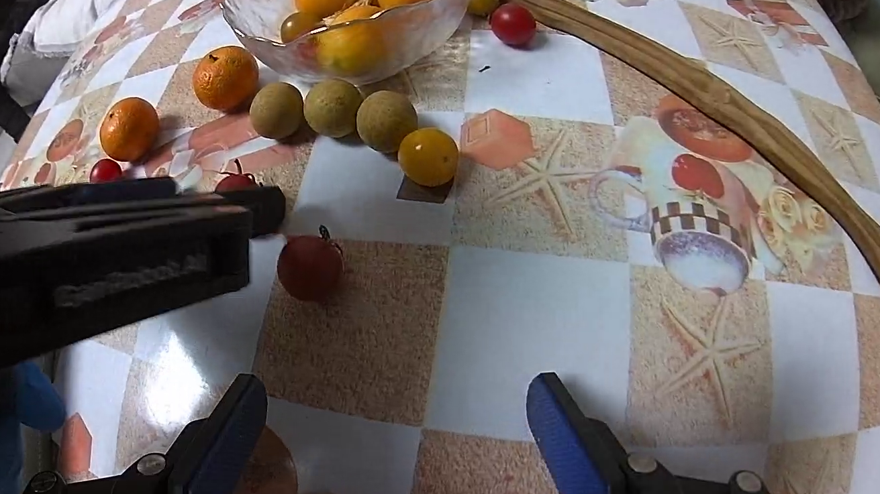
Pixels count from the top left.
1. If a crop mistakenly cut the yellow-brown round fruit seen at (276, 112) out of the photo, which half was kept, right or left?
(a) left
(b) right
(b)
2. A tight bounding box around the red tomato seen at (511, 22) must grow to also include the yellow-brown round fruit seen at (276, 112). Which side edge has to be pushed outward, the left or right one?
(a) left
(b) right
(a)
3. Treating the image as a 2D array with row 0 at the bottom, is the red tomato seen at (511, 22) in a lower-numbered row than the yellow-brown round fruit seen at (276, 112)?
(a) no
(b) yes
(a)
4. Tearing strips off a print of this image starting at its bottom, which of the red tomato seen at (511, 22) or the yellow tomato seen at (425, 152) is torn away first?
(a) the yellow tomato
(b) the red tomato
(a)
